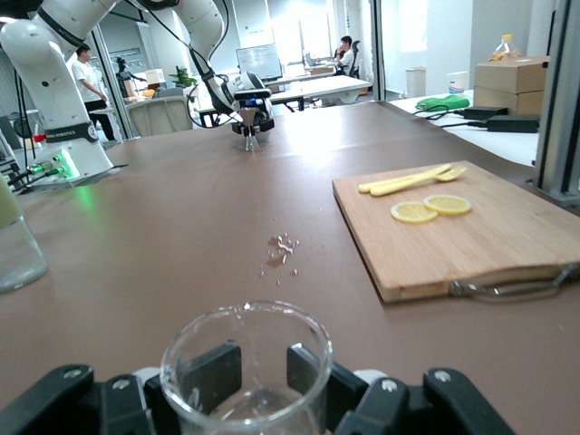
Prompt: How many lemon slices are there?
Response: Two lemon slices

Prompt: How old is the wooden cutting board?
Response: The photo doesn't show how old the cutting board is, so I can't tell.

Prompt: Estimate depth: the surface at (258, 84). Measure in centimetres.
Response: 109.6 centimetres or so.

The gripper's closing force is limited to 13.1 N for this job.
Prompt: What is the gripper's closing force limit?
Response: 13.1 N

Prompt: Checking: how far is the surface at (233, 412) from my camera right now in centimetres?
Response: About 13.5 centimetres.

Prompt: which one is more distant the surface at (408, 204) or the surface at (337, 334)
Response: The surface at (408, 204) sits farther back.

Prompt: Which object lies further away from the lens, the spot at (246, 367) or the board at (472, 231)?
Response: It's the board.

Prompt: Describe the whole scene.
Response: A gripper is at a clear glass on a brown table, with a little spilled liquid nearby. A wooden board with lemon pieces and yellow utensils is on the right, and a white robot arm stands at the far left. Behind the table is a bright office with desks, boxes and people.

